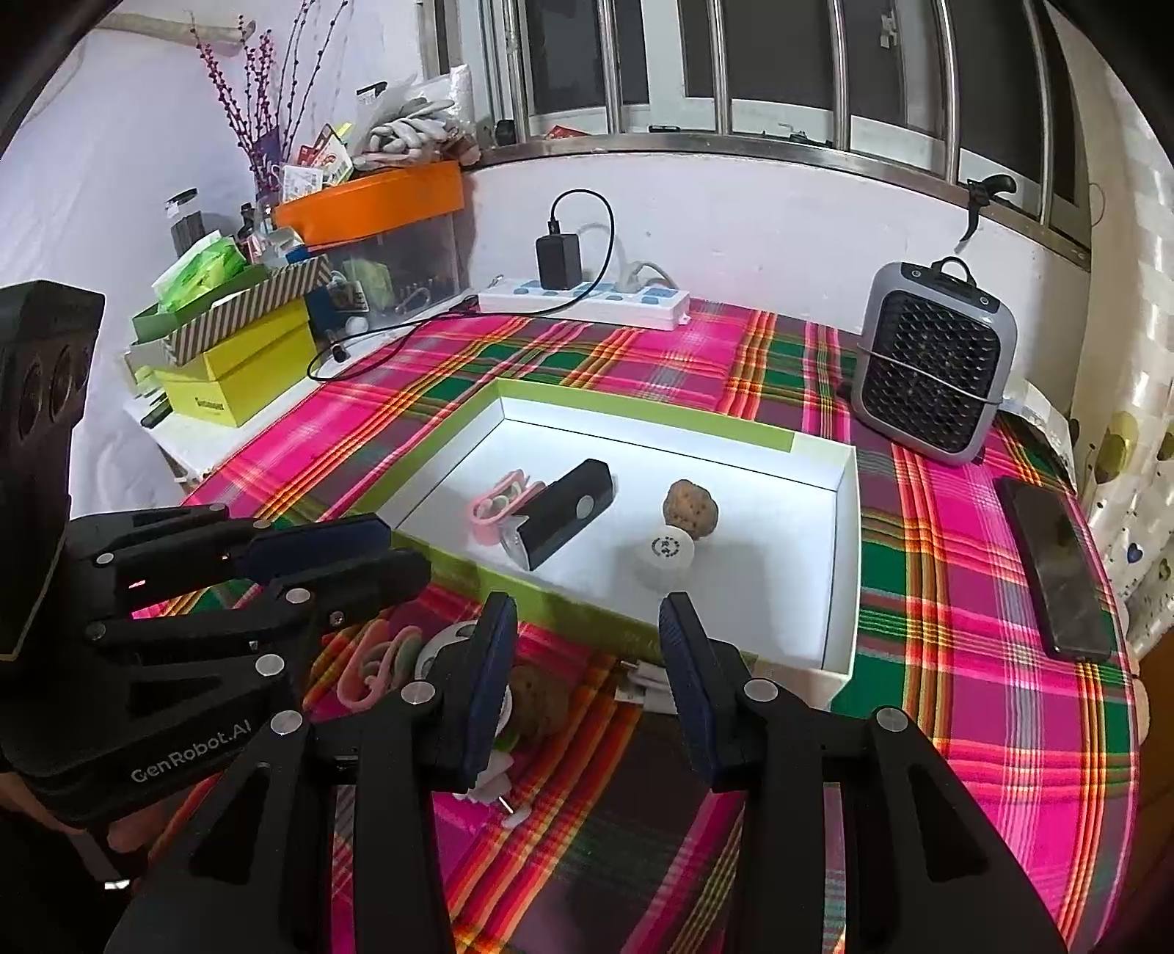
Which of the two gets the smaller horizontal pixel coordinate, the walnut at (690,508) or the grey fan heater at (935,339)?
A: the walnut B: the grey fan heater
A
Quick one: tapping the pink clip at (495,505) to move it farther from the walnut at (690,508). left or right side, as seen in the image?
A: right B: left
A
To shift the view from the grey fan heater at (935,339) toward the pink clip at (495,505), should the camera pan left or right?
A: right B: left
B
